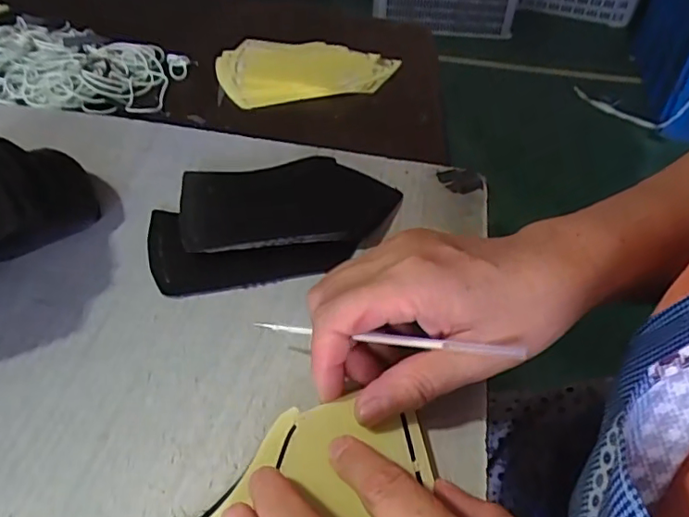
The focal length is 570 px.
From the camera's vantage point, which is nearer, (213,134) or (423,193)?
(423,193)

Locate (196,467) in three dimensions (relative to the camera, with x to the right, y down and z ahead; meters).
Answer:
(-0.065, 0.092, 0.248)

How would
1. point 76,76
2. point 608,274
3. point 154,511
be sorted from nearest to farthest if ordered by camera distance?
point 154,511, point 608,274, point 76,76

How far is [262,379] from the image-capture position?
0.28m

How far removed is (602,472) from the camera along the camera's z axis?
24.4cm

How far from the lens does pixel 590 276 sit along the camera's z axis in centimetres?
26.1

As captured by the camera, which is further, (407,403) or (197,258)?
(197,258)

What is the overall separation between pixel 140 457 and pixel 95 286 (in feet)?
0.38

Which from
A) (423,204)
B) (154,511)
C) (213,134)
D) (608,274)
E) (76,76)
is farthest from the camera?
(76,76)

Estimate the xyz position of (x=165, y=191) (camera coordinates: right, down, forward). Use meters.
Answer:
(-0.120, -0.045, 0.378)

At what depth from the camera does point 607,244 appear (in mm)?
274

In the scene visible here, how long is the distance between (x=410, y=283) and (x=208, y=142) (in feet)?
0.83

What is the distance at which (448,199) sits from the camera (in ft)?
1.27

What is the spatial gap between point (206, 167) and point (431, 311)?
0.22m

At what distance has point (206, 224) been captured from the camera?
0.34 meters

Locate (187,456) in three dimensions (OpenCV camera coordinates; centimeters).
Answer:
(-7.0, 8.8, 25.2)

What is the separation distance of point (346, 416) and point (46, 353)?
15.9cm

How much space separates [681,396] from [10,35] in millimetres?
612

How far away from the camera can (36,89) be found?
47.6 cm

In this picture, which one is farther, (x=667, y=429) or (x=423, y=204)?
(x=423, y=204)

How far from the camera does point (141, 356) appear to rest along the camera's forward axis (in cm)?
28.8

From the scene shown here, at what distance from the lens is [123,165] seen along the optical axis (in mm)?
408

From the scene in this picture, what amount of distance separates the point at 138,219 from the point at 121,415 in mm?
142
